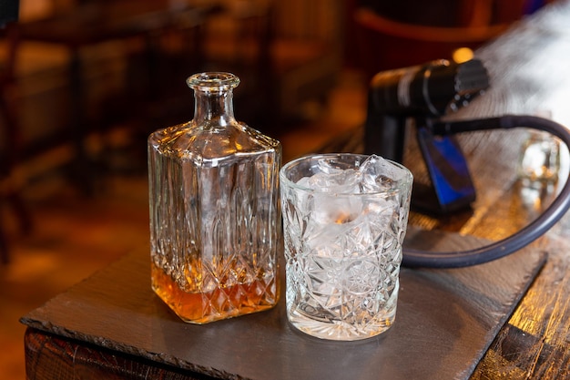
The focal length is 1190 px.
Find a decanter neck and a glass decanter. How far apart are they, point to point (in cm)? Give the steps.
Decanter neck: at (213, 97), depth ≈ 80.6 cm
Glass decanter: at (214, 210), depth ≈ 81.2 cm
Gap in the image plane ≈ 7.6 cm
Depth gap = 81.2 − 80.6 = 0.6 cm
Total distance = √(gap in the image plane² + depth gap²) = √(7.6² + 0.6²) = 7.6 cm
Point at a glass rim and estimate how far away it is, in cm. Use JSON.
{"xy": [362, 157], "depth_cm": 84.5}
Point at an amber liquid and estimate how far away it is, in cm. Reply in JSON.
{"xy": [215, 298], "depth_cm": 82.1}
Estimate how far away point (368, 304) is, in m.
0.80
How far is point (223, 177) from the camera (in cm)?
80.5
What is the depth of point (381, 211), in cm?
78.8
